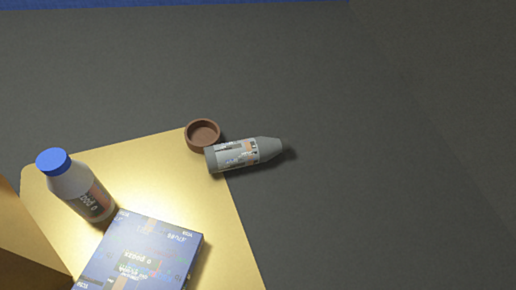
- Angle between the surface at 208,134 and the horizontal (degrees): 0
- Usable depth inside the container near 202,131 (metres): 0.020
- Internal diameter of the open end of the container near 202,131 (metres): 0.053
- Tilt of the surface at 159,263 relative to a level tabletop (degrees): 0
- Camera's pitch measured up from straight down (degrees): 35
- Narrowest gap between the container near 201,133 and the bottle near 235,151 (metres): 0.004
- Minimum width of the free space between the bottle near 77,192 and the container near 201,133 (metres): 0.139
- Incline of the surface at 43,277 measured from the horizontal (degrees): 90
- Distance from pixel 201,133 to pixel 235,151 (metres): 0.094
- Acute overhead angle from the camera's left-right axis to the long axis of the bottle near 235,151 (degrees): 17
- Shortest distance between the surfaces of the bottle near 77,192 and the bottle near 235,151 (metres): 0.145
